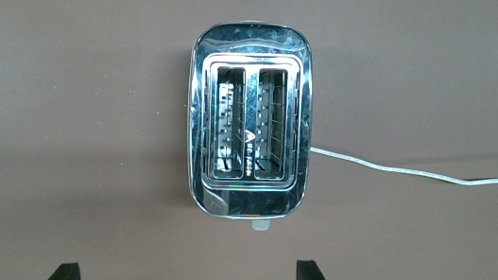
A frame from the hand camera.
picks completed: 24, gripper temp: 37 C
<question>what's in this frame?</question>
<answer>A top-down view of a shiny two-slot toaster on a plain brownish-grey surface, with a pale cord running off to the right and dark gripper tips at the bottom edge.</answer>
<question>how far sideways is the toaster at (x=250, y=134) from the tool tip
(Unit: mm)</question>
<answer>64 mm to the right</answer>
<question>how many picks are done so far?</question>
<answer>24 picks are completed.</answer>
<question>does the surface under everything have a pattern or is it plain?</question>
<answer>It's plain, with just a few tiny light specks on the left.</answer>
